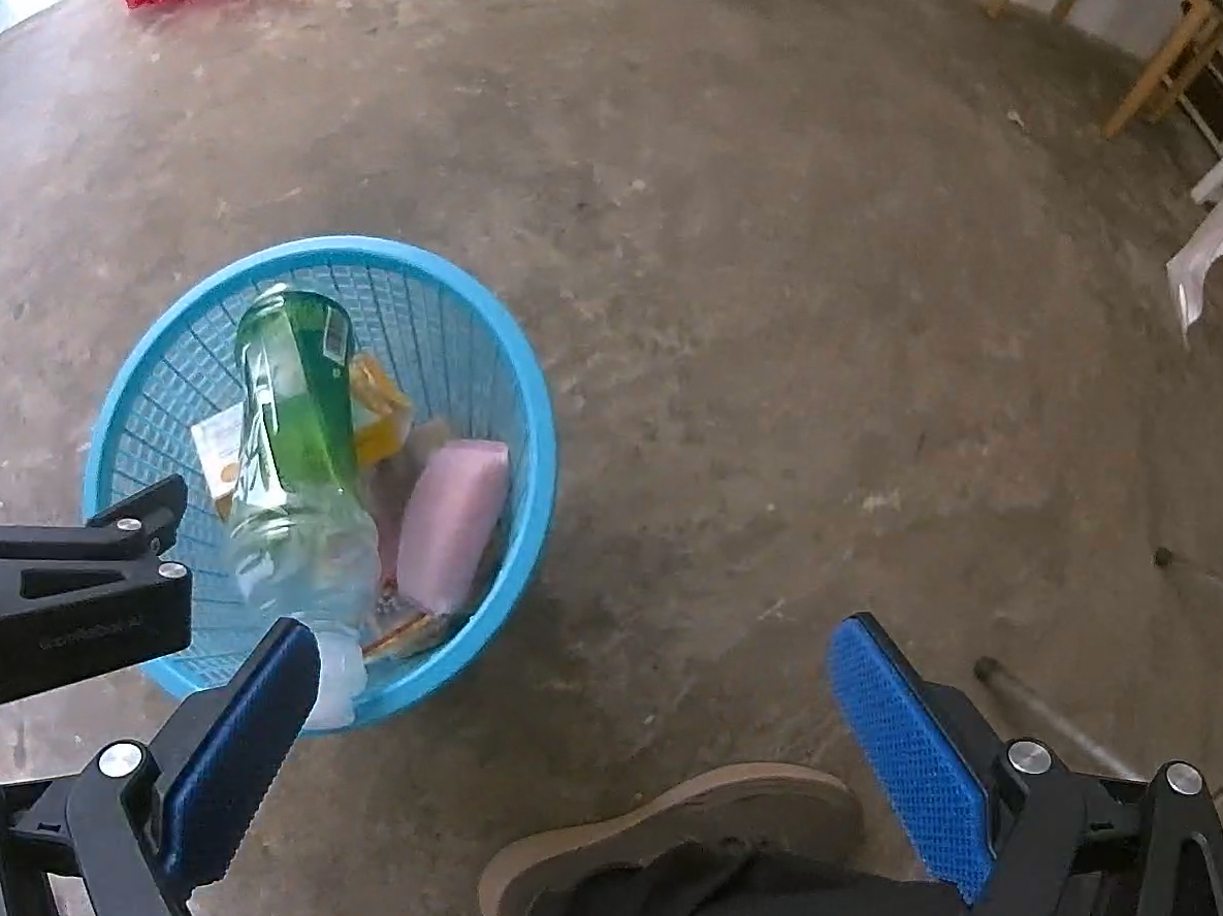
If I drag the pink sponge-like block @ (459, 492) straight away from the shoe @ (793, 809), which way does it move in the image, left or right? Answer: left
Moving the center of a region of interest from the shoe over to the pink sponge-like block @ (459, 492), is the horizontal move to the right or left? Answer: left
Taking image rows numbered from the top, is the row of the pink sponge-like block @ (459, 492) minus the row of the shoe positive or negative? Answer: negative
